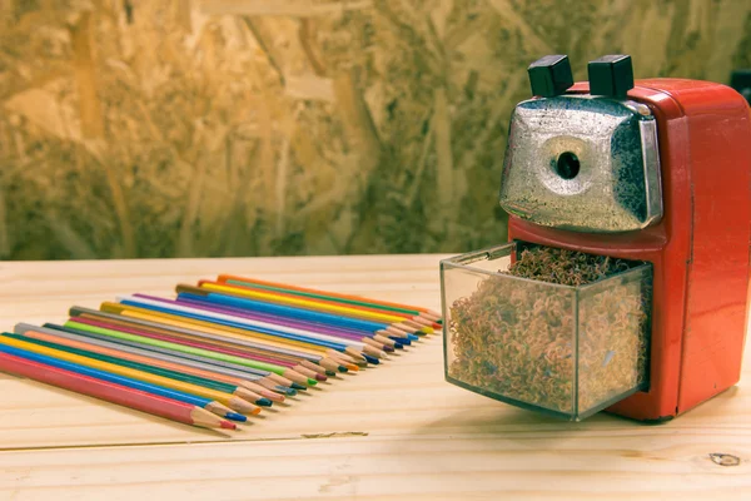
[request] how far away is the clear plastic shavings container seen at (546, 335) from the yellow colored pencil seen at (308, 304)
[reply] 18.0 cm
[request] how far away is the black knob on sharpener seen at (550, 75) from the colored pencil seen at (197, 330)
[reply] 19.9 cm
[request] how far away is the purple colored pencil seen at (265, 317) from the metal top of sharpener seen at (583, 164)
[reply] 18.8 cm
